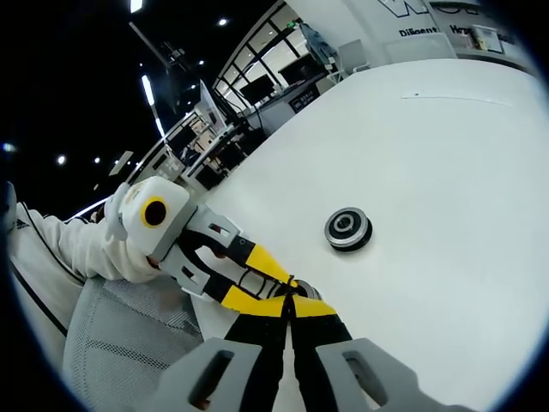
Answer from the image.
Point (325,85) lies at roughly 182 cm from the camera.
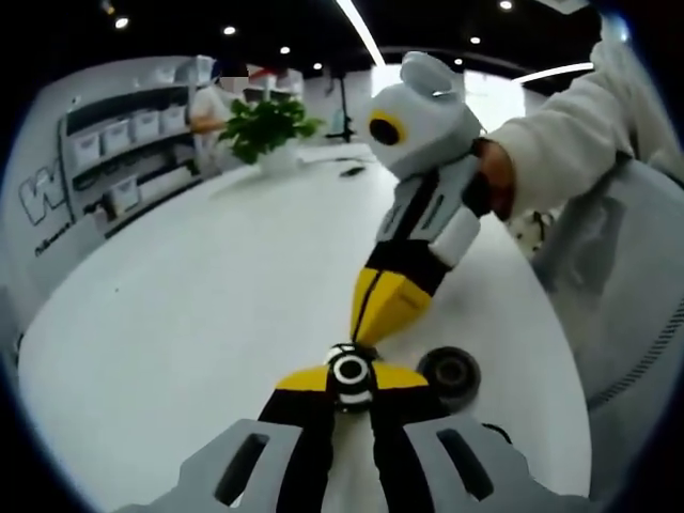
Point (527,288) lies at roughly 18 cm from the camera.
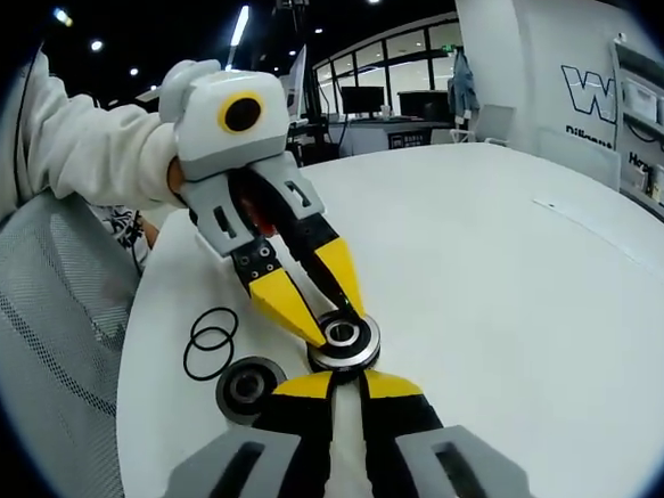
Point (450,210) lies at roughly 28 cm from the camera.
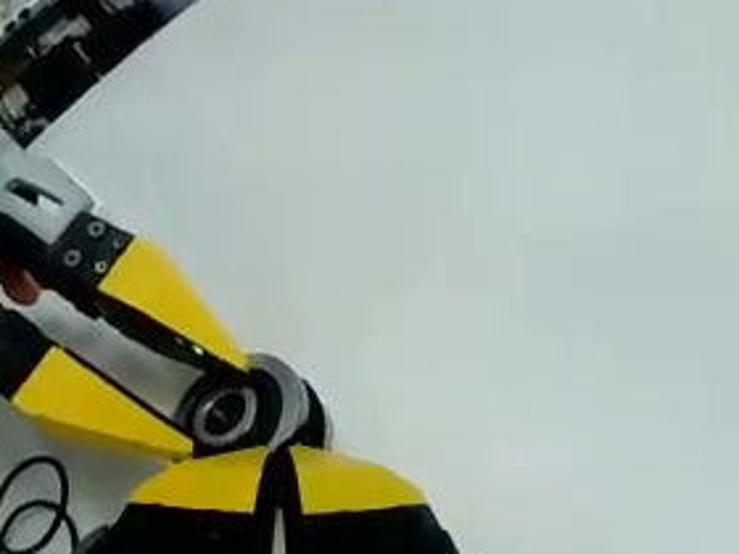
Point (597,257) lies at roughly 15 cm from the camera.
